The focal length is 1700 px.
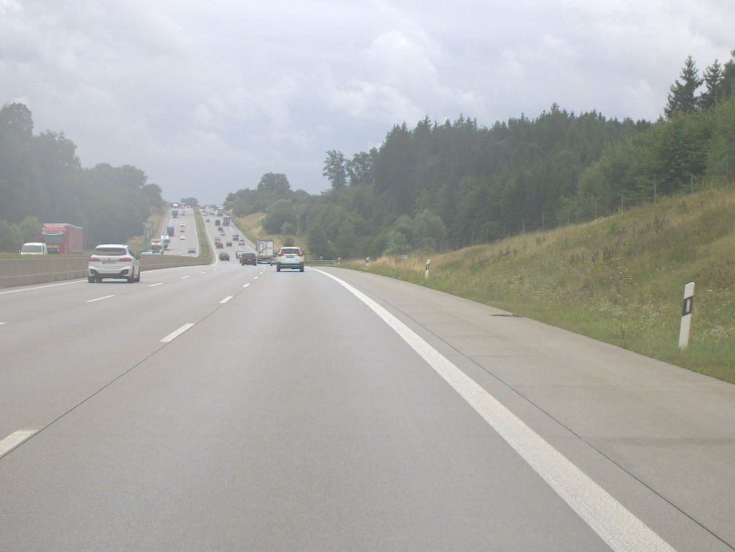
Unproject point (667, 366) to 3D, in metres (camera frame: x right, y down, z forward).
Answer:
(3.80, 1.13, 21.53)

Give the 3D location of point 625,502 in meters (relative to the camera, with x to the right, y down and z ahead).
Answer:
(1.55, 1.35, 10.23)

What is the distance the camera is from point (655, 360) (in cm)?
2269

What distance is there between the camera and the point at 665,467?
11803 millimetres

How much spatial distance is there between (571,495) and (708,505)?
83 cm

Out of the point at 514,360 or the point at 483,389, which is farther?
the point at 514,360

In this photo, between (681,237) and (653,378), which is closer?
(653,378)

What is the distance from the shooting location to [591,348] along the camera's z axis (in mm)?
25073

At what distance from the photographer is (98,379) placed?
61.3ft

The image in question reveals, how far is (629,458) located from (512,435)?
5.25 ft

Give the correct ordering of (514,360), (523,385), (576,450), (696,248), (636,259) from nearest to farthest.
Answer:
(576,450)
(523,385)
(514,360)
(696,248)
(636,259)

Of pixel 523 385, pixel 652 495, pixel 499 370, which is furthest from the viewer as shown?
pixel 499 370

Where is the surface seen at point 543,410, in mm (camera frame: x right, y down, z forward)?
(1625, 1230, 15726)

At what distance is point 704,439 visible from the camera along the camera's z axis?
13529 mm

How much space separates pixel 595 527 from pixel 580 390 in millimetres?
8639

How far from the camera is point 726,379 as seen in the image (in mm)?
19425

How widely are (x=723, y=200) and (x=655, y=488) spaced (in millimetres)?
55750

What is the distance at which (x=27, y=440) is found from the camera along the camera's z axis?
12983mm

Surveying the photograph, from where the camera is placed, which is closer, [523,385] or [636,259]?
[523,385]

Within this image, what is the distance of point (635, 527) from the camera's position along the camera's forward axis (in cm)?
932

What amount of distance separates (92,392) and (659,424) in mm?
5841

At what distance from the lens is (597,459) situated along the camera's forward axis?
40.3 feet

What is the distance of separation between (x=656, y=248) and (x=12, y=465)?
4697 cm
